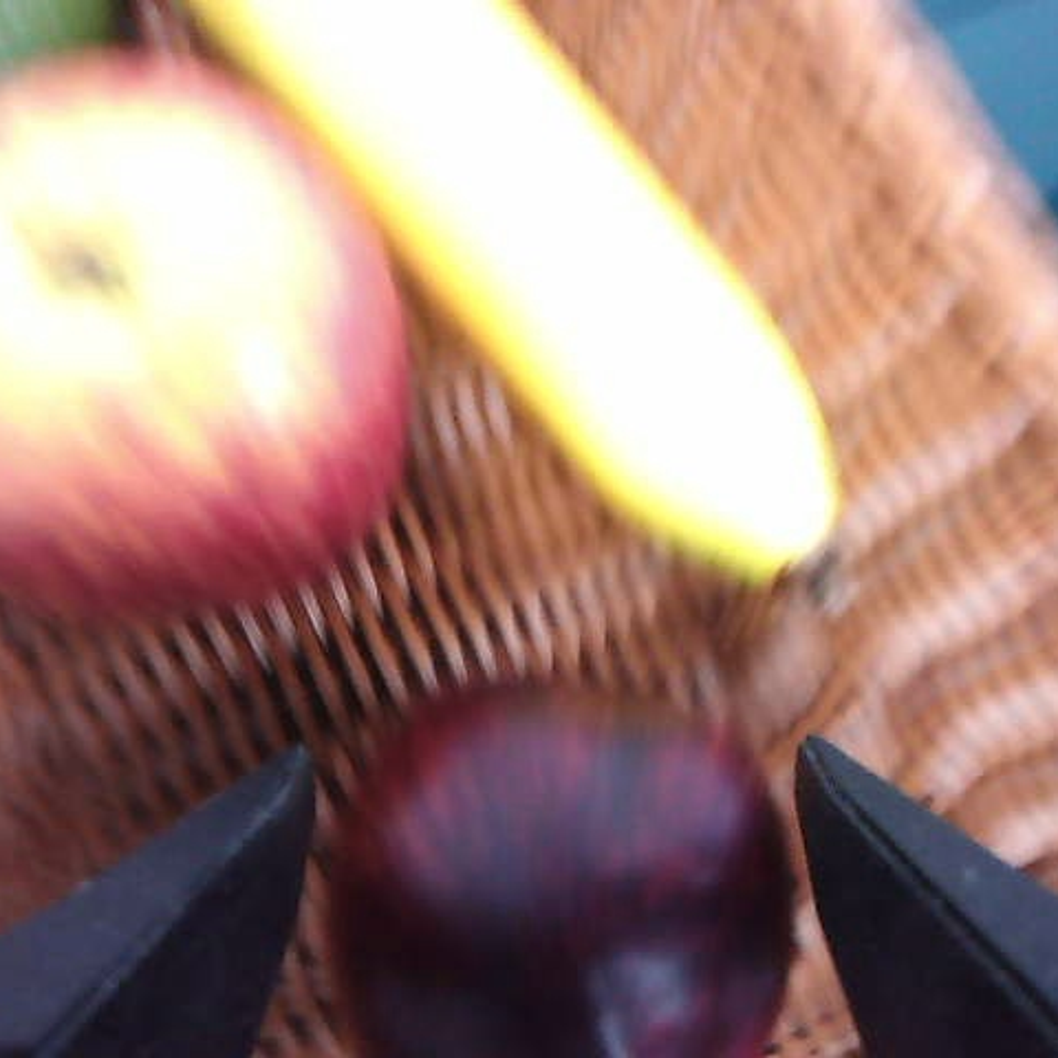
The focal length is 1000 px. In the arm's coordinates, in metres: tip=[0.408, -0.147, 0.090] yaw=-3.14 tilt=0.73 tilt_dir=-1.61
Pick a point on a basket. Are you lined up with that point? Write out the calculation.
Basket: pixel (1015, 629)
Going straight down, the gripper lands at: (567, 770)
Gap right in the image ≈ 0.069 m
Gap up in the image ≈ 0.024 m
Image right, in the arm's axes = (cos(yaw), sin(yaw)) = (cos(-3.14), sin(-3.14)) = (-1.000, -0.002)
Image up, in the arm's axes = (-sin(yaw), cos(yaw)) = (0.002, -1.000)
Move = gap right × image right + gap up × image up = 0.069 × (-1.000, -0.002) + 0.024 × (0.002, -1.000) = (-0.069, -0.024) m
Target = tip + move = (0.408, -0.147) + (-0.069, -0.024) = (0.339, -0.171) m
Distance to move = √((-0.069)² + (-0.024)²) = 0.073 m
Lined up (within 0.02 m)? 0.073 ≥ 0.02, so no
